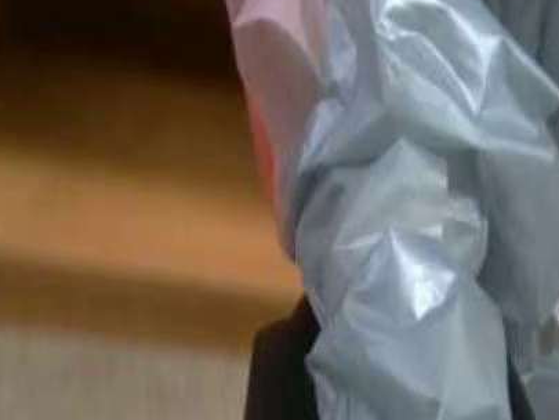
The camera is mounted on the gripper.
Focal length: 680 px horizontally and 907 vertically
From the viewpoint of this photo, the surface at (222,278) is 0.459 m away.
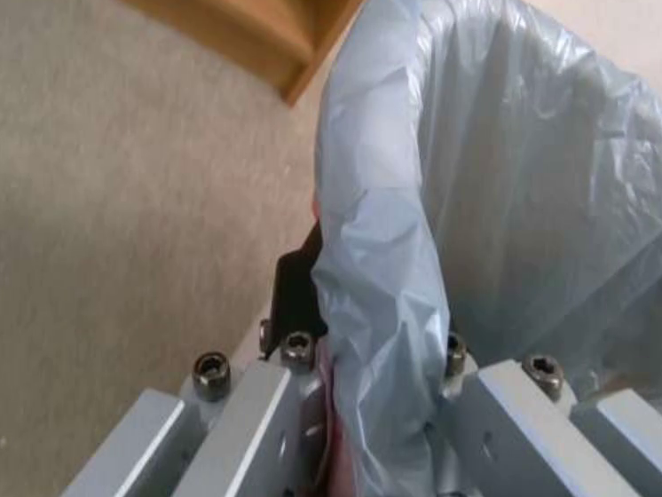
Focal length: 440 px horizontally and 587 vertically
From the viewpoint of this photo, the surface at (267,269) is 0.432 m away.
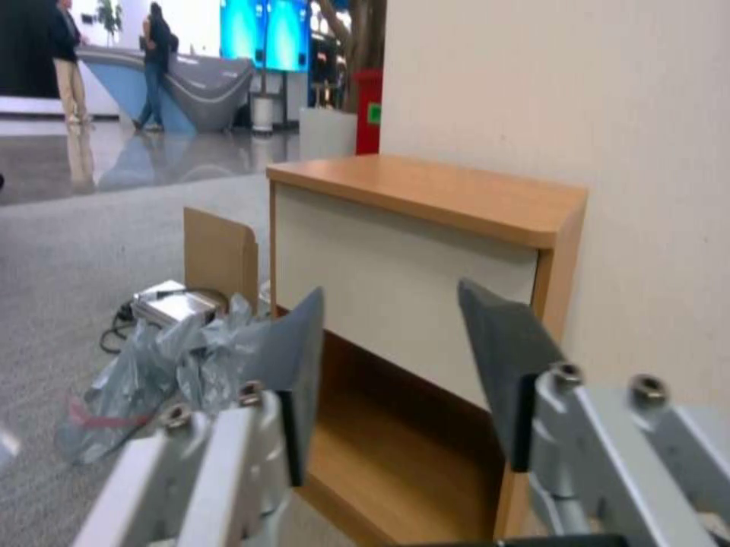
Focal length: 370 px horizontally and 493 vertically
From the viewpoint of this photo, the surface at (166,268) is 1.363 m away.
